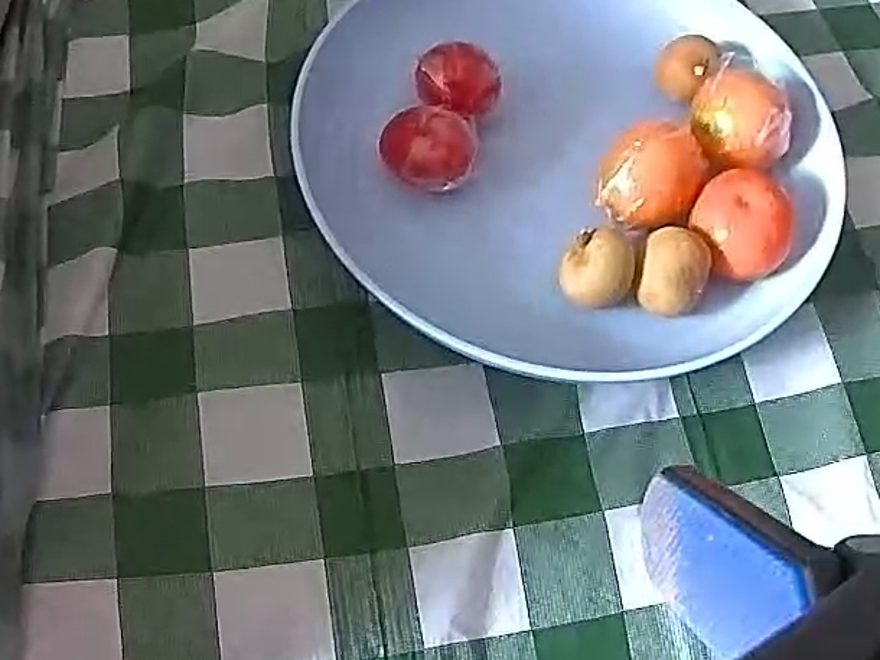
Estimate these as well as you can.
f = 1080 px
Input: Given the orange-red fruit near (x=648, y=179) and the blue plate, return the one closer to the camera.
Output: the orange-red fruit
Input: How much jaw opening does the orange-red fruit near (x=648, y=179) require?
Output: 3.2 centimetres
